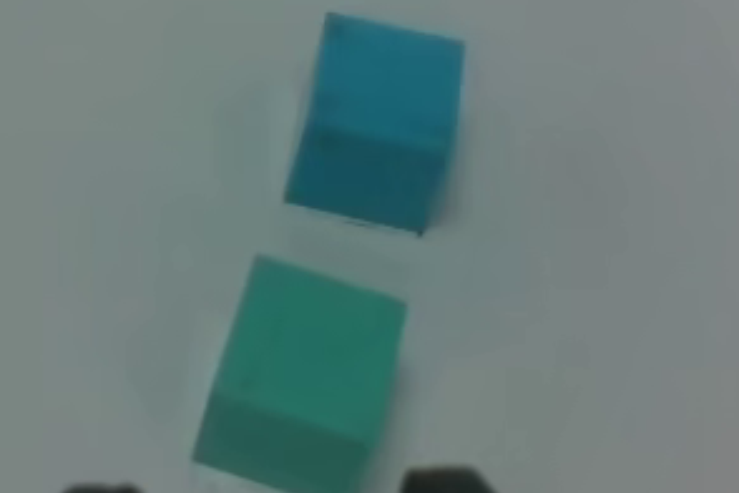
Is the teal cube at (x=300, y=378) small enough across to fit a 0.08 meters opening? yes
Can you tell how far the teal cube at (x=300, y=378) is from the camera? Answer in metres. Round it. 0.36 meters
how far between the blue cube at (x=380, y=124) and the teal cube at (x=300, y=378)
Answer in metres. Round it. 0.08 meters
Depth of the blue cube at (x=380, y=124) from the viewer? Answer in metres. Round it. 0.41 meters
